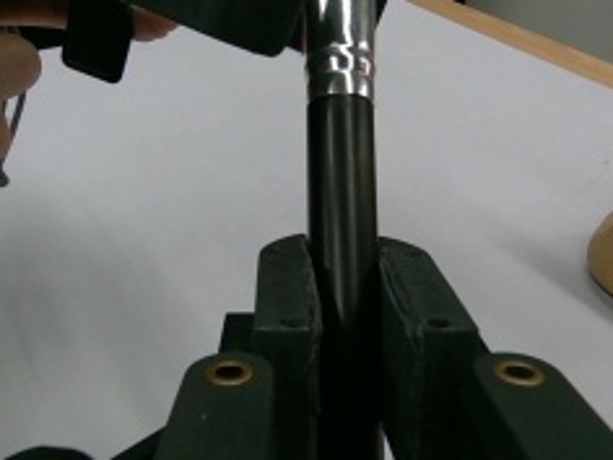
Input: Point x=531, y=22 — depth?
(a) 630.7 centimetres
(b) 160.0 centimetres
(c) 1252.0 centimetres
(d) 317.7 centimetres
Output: (b) 160.0 centimetres
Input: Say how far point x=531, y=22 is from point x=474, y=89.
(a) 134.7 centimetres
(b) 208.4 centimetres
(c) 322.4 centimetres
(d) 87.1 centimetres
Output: (a) 134.7 centimetres
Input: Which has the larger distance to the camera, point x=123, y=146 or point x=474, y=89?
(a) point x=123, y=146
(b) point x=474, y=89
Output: (b) point x=474, y=89
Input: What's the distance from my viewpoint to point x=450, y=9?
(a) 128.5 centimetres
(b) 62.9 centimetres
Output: (b) 62.9 centimetres
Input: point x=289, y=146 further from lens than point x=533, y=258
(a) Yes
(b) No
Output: (a) Yes
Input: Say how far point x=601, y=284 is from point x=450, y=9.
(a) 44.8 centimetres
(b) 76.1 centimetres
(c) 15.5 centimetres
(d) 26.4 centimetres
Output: (a) 44.8 centimetres
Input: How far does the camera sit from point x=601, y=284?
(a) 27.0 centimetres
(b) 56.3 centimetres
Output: (a) 27.0 centimetres
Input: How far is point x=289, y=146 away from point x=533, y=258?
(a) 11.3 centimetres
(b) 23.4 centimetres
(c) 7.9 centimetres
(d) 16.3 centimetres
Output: (d) 16.3 centimetres
